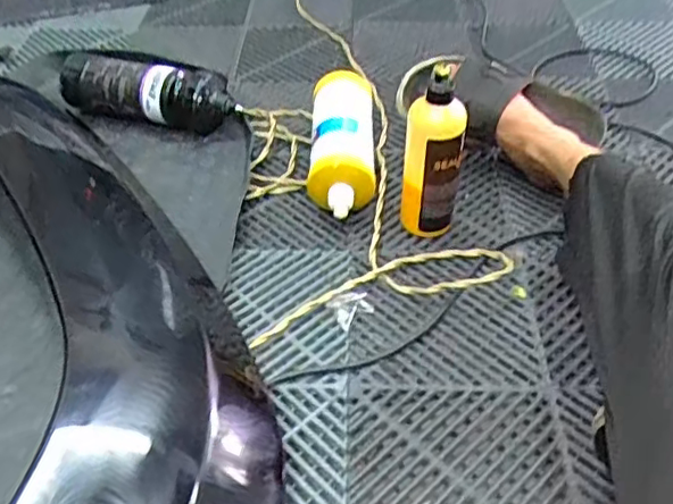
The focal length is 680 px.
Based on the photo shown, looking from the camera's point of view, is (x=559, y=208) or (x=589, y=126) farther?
(x=589, y=126)

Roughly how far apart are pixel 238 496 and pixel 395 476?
167mm

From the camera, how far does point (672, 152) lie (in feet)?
3.046

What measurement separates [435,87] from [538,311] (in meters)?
0.267

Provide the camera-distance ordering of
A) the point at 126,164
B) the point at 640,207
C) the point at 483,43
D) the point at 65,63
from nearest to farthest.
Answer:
the point at 640,207, the point at 126,164, the point at 65,63, the point at 483,43

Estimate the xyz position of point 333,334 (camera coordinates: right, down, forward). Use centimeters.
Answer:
(-0.3, 8.8, 73.0)

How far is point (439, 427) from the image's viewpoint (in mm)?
654

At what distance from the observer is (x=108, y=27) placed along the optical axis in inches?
50.28

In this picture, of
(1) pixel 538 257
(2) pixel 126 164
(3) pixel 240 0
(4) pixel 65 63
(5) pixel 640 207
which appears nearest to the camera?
(5) pixel 640 207

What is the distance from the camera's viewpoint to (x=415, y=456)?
2.072 ft

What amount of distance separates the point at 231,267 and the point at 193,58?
56.4cm

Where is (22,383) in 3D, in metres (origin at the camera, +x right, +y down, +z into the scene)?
(-0.316, 0.132, 0.689)

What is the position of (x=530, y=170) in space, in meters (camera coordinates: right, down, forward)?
(0.242, -0.101, 0.854)

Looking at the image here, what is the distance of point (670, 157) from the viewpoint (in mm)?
921

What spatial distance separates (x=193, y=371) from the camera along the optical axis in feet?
2.036

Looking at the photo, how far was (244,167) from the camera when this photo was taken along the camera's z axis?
892 mm

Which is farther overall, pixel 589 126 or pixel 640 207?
pixel 589 126

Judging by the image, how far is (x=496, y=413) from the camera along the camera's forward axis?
26.11 inches

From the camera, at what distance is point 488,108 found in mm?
983

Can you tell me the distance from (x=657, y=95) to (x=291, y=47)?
1.984ft

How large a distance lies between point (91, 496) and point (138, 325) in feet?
0.497

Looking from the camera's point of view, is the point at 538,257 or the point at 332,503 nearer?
the point at 332,503

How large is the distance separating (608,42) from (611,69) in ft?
0.171
